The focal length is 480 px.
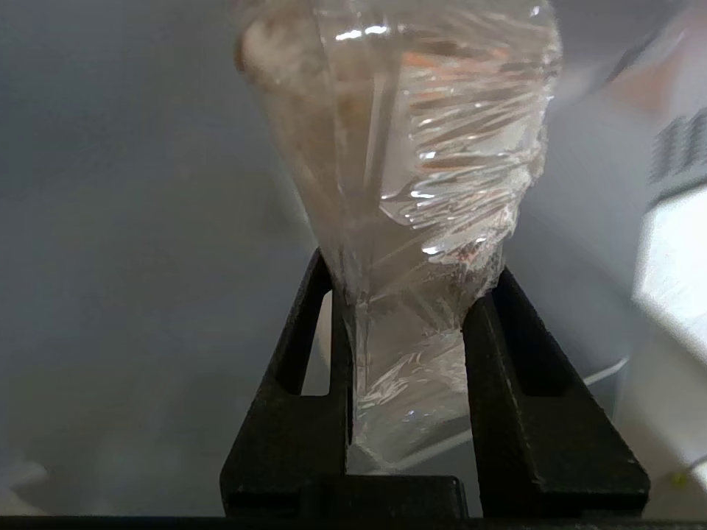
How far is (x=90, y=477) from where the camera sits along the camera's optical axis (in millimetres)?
420

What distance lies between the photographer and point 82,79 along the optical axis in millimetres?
246

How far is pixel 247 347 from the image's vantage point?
37.8cm

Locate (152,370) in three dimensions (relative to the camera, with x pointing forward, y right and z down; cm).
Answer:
(36.8, -15.3, 8.0)

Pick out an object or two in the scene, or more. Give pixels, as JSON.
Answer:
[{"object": "pack", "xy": [407, 133]}]

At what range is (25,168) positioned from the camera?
26.5 centimetres

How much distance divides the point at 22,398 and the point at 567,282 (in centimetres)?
44.9

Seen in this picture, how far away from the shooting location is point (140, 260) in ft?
1.025

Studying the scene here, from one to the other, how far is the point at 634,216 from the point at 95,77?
40.3 cm

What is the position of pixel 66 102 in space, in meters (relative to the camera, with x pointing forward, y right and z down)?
(0.251, -0.149, -0.084)

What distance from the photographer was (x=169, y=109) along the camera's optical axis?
264 millimetres

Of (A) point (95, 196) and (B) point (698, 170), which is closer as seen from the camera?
(A) point (95, 196)

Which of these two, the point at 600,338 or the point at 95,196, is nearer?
the point at 95,196

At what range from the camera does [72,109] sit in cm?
25.3

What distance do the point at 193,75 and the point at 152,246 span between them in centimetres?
11.2

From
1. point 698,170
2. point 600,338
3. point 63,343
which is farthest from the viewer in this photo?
point 698,170

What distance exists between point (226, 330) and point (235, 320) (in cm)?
1.1

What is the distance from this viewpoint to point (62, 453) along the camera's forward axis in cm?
39.7
